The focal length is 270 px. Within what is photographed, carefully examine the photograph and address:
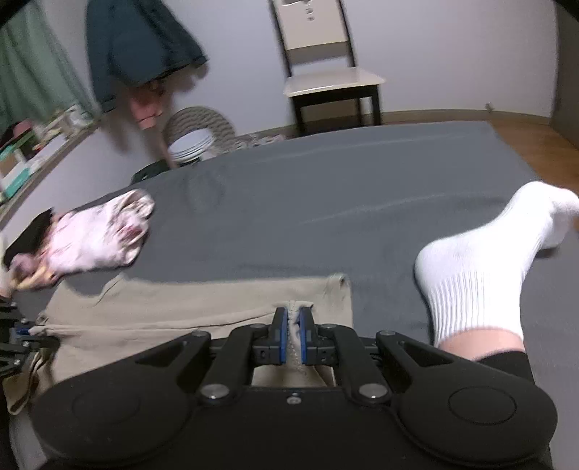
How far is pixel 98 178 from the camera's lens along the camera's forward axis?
1.11 meters

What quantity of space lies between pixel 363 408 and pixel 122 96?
1.68 m

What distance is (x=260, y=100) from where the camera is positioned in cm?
142.0

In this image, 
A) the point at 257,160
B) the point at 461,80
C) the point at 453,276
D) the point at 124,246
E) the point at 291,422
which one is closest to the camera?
the point at 291,422

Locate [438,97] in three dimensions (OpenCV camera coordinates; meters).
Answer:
(0.908, -0.972, 1.329)

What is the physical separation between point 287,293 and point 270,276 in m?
0.03

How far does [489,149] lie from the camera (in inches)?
14.08

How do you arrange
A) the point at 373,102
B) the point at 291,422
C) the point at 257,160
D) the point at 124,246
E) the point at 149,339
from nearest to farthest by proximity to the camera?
the point at 291,422 < the point at 149,339 < the point at 124,246 < the point at 257,160 < the point at 373,102

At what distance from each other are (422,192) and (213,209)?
29.6 cm

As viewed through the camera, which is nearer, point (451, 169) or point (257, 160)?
point (451, 169)

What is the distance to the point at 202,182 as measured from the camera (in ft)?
1.47

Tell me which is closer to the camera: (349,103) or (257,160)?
(257,160)

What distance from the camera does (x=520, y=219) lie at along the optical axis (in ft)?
0.63

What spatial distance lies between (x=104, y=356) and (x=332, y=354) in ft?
1.01

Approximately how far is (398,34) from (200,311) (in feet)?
5.40

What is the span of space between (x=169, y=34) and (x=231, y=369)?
1.54 m

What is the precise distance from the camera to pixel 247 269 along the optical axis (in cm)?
29.6

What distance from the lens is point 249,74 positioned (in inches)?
50.97

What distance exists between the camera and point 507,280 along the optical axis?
169 mm

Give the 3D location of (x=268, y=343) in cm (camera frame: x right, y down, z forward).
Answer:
(-0.9, 3.4, 9.3)

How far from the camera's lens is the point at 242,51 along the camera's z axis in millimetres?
1184

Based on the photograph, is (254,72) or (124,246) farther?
(254,72)

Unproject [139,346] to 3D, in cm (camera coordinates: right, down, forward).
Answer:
(-17.5, 10.9, 25.3)
